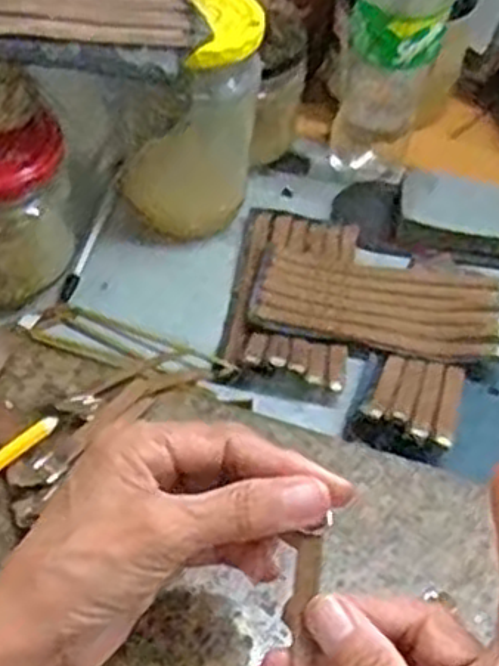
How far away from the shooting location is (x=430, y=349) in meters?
0.532

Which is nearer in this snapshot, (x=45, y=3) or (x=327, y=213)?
(x=45, y=3)

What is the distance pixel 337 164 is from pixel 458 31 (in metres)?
0.126

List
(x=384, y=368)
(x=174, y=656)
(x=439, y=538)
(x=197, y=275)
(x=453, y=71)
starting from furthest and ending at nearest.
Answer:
(x=453, y=71), (x=197, y=275), (x=384, y=368), (x=439, y=538), (x=174, y=656)

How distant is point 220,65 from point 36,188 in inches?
4.45

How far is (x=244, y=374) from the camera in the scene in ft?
1.688

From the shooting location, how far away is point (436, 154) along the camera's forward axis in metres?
0.706

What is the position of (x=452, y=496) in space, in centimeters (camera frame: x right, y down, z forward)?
(9.2, 7.5, 44.2)

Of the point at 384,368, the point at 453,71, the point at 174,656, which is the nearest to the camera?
the point at 174,656

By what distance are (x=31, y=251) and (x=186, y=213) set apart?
4.03 inches

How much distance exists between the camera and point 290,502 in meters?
0.325

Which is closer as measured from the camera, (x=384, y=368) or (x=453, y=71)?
(x=384, y=368)

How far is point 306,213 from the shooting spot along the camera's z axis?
614 mm

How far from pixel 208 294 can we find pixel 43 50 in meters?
0.173

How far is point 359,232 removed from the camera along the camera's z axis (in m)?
0.600

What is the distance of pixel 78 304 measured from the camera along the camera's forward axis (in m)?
0.544

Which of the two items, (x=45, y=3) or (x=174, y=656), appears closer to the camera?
(x=174, y=656)

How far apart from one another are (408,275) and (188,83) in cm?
16.7

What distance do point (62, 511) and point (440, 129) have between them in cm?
46.8

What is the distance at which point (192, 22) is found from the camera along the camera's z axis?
503mm

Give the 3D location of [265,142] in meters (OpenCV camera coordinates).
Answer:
(0.009, -0.120, 0.630)

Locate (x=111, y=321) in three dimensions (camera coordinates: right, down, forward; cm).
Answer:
(-7.8, -0.7, 54.2)

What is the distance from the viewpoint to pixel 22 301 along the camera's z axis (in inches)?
20.53
